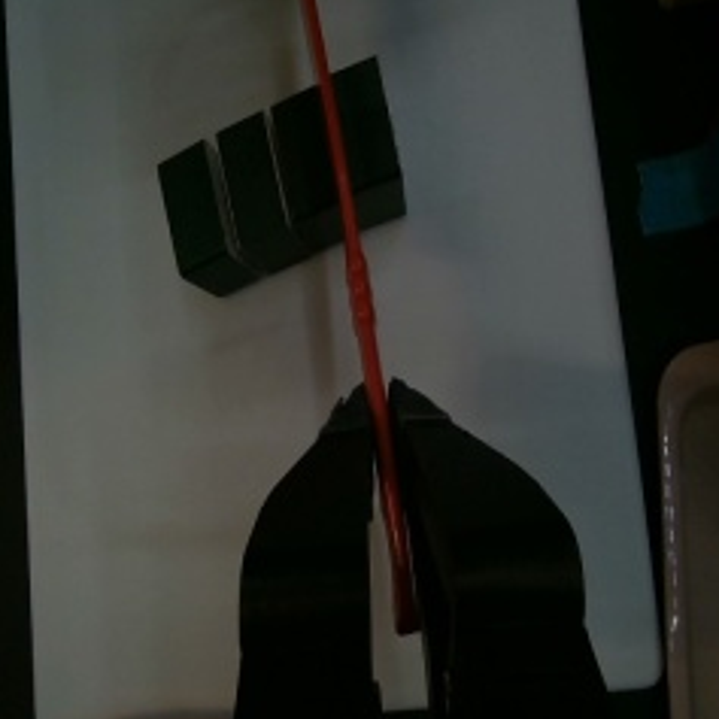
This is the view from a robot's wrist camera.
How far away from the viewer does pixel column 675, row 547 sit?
That's 0.183 metres.

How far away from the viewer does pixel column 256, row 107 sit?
That's 0.229 metres.

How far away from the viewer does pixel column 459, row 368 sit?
That's 0.208 metres.

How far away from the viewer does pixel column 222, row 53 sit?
That's 0.234 metres.

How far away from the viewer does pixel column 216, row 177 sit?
That's 0.189 metres.

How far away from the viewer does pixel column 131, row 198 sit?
That's 0.234 metres.

